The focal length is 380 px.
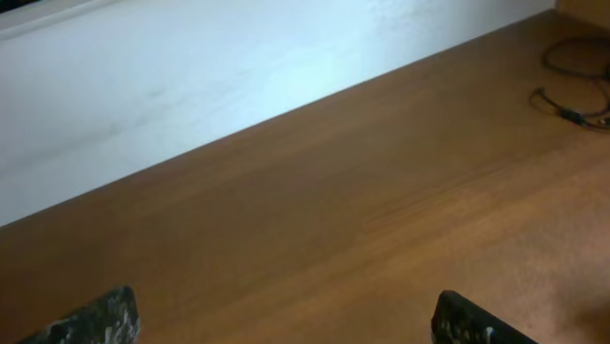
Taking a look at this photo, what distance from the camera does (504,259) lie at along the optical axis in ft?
1.941

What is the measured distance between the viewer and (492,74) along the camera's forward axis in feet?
3.030

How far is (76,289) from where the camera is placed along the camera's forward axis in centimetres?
67.2

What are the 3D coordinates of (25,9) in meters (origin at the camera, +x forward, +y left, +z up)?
(0.621, 0.478, 0.277)

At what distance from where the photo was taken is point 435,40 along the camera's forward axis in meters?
1.003

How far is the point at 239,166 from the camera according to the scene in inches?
32.93

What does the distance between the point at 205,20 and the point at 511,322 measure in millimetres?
730

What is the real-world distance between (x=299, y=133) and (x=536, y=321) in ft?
1.892

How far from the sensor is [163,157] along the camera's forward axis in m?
0.882

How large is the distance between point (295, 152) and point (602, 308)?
0.581 metres

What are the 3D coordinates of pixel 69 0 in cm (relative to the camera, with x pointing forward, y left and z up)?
(63.0, 40.7, 29.6)

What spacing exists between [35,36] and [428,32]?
34.20 inches

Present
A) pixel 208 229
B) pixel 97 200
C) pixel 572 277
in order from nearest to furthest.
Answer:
pixel 572 277 < pixel 208 229 < pixel 97 200

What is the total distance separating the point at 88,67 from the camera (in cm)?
69.4

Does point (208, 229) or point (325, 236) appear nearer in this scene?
point (325, 236)

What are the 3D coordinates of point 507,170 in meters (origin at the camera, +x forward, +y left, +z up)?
(0.712, -0.380, 0.003)

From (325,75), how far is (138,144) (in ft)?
1.545

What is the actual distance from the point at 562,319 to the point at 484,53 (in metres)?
0.706

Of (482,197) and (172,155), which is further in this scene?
(172,155)

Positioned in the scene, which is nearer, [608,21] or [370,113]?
[370,113]

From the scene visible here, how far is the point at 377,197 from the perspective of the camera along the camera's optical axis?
0.714 metres

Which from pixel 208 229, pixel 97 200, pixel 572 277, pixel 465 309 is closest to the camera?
pixel 465 309

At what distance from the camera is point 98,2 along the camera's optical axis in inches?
25.12
